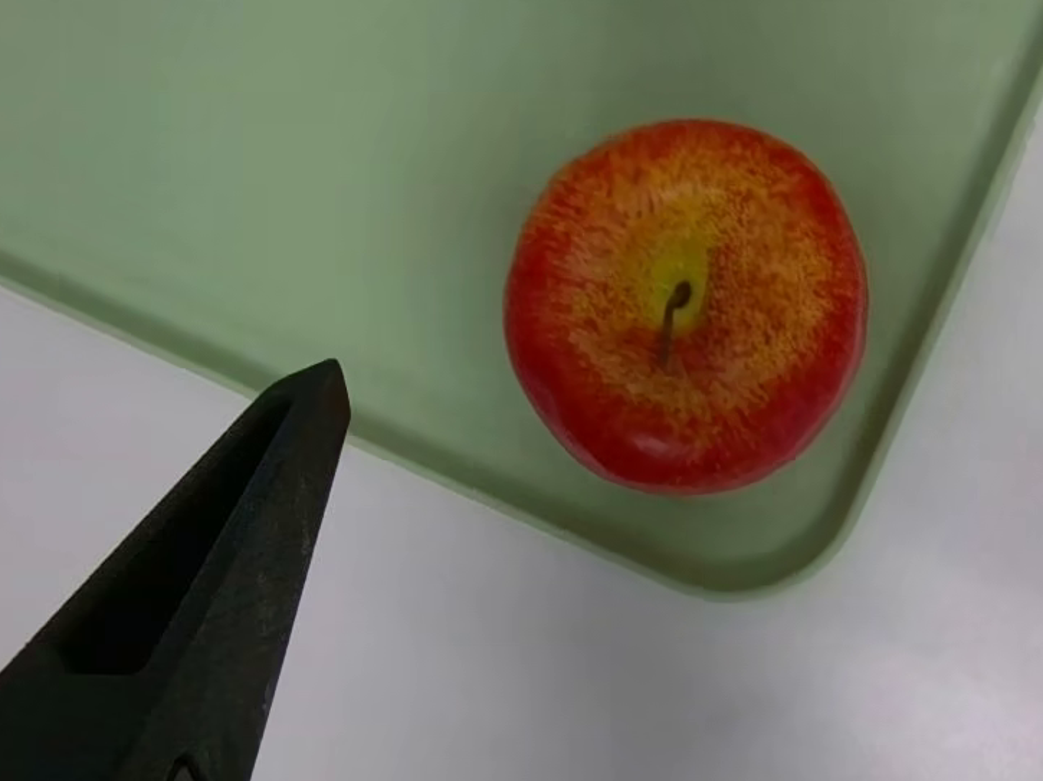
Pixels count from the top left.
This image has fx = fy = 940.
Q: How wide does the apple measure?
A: 70 millimeters.
